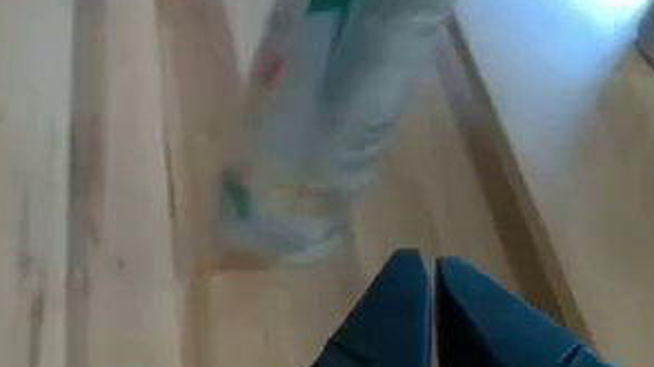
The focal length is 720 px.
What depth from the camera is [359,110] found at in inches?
10.06

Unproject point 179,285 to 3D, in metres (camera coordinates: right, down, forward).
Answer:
(-0.063, 0.044, 0.320)

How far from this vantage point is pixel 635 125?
39.0 cm

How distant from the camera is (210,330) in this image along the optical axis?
0.31m

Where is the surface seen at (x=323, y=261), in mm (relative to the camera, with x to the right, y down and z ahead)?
(-1, 37, 345)

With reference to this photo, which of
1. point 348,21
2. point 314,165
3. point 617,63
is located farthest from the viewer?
point 617,63

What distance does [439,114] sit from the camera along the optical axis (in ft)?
1.39

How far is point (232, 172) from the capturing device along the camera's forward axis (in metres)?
0.29

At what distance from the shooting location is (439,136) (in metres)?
0.41

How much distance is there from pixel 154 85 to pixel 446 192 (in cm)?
16.5

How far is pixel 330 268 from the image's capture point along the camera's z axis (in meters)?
0.34

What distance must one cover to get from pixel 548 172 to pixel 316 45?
0.17 metres

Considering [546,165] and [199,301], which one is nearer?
[199,301]

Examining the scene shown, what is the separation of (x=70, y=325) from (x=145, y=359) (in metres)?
0.03

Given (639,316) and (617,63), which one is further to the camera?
(617,63)

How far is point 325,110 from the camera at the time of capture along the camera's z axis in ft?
0.82

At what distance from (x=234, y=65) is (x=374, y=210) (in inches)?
4.59

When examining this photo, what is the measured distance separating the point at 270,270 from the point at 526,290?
131mm

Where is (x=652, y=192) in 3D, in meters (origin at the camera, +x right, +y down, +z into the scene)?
(0.168, 0.005, 0.360)

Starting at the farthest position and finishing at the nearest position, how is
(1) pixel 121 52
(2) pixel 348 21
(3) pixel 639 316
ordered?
1. (1) pixel 121 52
2. (3) pixel 639 316
3. (2) pixel 348 21

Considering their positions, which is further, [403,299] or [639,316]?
[639,316]

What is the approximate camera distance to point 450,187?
0.39 m

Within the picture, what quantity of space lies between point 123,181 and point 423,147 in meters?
0.16
